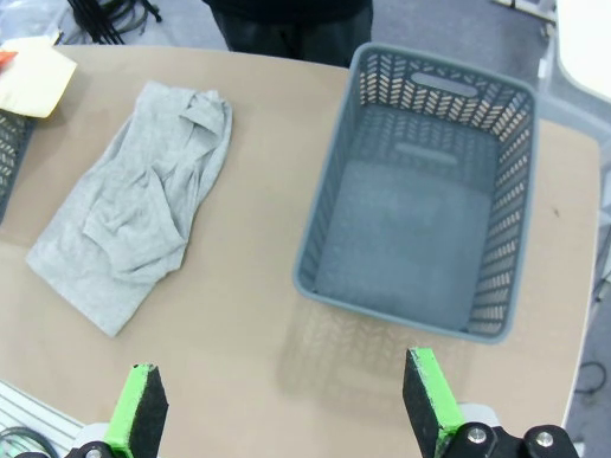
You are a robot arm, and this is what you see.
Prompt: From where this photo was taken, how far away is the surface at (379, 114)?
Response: 57.7 cm

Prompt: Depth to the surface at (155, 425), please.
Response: 11.5 cm

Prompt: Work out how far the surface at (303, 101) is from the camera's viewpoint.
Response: 59.5 cm

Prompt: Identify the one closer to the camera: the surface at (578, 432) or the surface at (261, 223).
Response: The surface at (261, 223)

